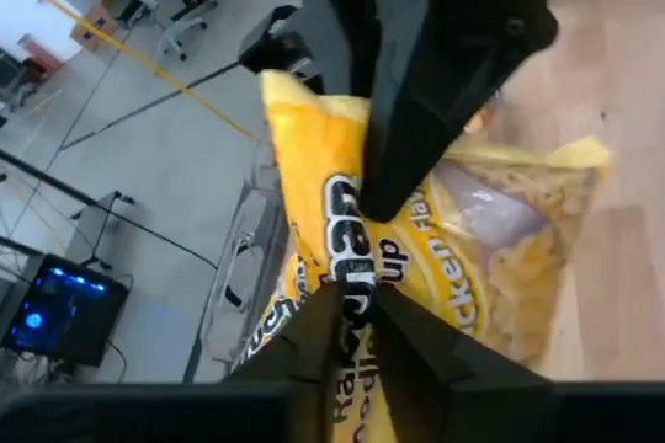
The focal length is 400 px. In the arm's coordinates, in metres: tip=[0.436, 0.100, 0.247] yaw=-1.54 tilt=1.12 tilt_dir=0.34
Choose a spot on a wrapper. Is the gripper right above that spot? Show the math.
Wrapper: at (434, 246)
Spot straight below the gripper: (350, 294)
Error right in the picture: about 0.022 m
Error up in the picture: about 0.017 m
Picture right, in the arm's axes = (cos(yaw), sin(yaw)) = (cos(-1.54), sin(-1.54)) = (0.031, -1.000)
Picture up, in the arm's axes = (-sin(yaw), cos(yaw)) = (1.000, 0.031)
Move = error right * picture right + error up * picture up = 0.022 * (0.031, -1.000) + 0.017 * (1.000, 0.031) = (0.018, -0.021) m
Target = tip + move = (0.436, 0.100) + (0.018, -0.021) = (0.454, 0.079) m
Distance to move = sqrt(0.018^2 + (-0.021)^2) = 0.028 m
Lined up (within 0.02 m)? 0.028 >= 0.02, so no
